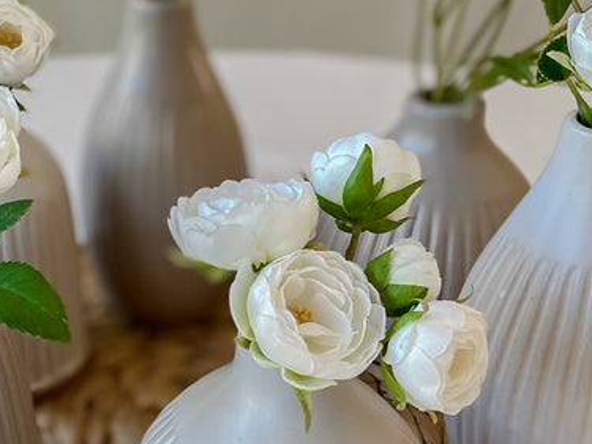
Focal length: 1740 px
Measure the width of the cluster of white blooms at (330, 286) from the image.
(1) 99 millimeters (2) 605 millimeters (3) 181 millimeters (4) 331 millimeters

1

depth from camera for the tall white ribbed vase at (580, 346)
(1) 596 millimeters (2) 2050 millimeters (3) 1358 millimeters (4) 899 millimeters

1

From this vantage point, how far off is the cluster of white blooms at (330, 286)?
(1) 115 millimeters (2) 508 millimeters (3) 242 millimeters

2

